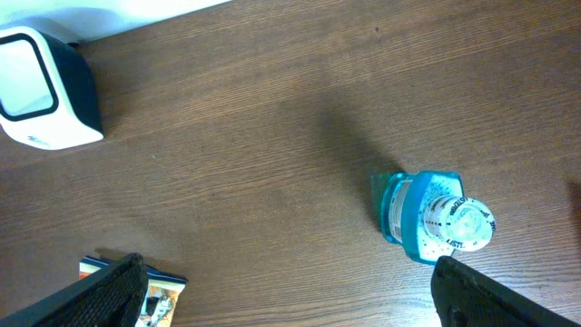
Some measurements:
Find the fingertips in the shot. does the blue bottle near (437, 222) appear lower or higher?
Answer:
higher
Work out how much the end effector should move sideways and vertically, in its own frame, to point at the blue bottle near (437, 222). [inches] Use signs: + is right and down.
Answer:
(+3.6, +1.5)
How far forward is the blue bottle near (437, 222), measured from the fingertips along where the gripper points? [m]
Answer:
0.080
